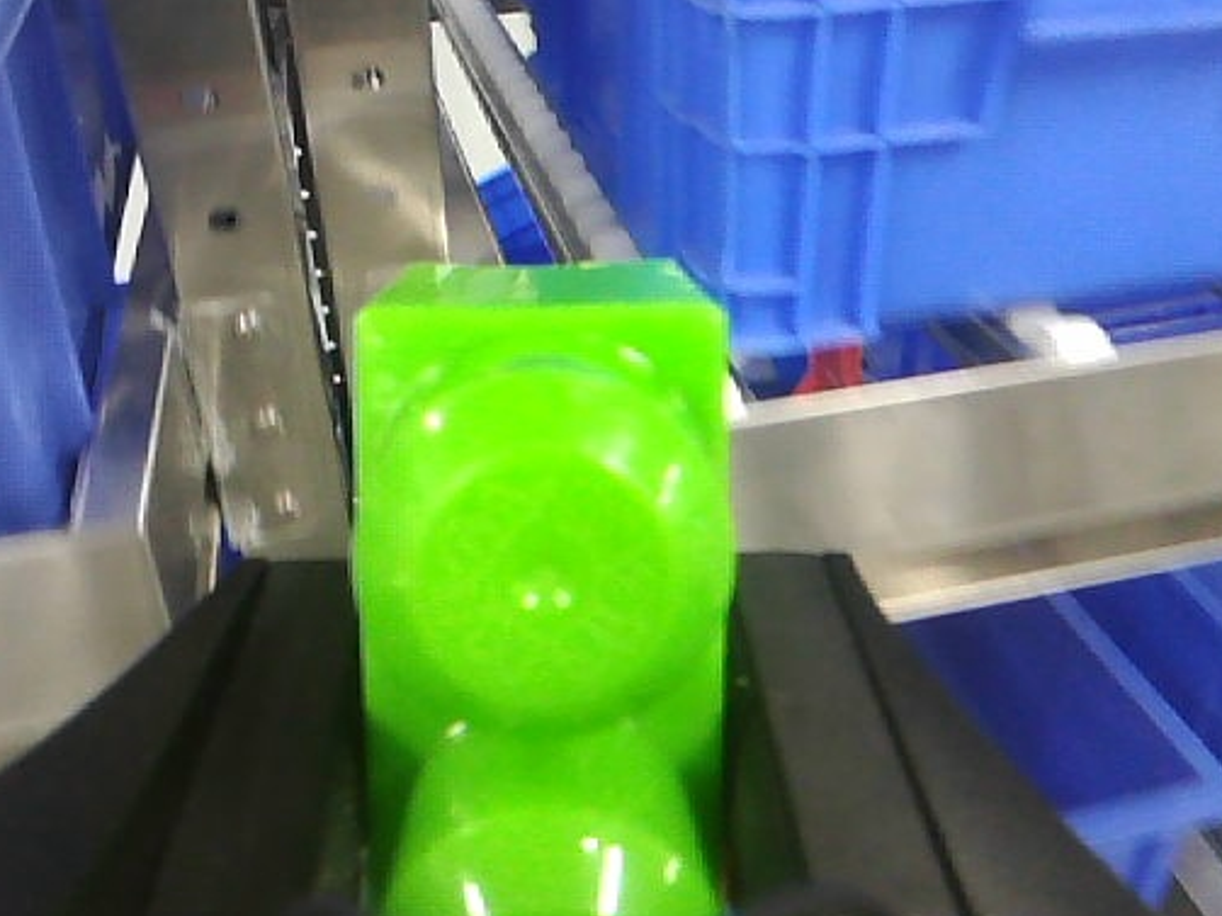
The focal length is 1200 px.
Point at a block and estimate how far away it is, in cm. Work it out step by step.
Location: (540, 496)
Edge pixels: (355, 595), (732, 595)
Span in the image = 732 - 355 = 377 px
Actual span ≈ 3.0 cm
Depth = focal length × actual span / span in the image = 1200 × 3.0 / 377 = 9.5 cm
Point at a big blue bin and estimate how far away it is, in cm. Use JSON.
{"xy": [941, 35], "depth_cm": 40.8}
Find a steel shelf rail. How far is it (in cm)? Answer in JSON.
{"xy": [1038, 458], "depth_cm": 46.4}
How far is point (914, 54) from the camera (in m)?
0.410
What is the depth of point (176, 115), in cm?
41.2
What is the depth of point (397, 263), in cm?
49.1
